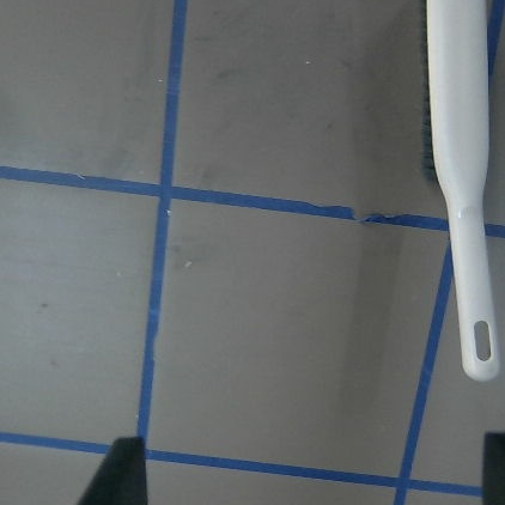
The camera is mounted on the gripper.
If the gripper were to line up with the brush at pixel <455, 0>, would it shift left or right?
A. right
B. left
A.
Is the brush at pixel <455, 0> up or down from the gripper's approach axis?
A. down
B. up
B.
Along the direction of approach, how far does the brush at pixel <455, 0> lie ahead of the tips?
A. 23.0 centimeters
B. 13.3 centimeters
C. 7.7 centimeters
A.
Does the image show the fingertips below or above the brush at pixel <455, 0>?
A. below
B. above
A.
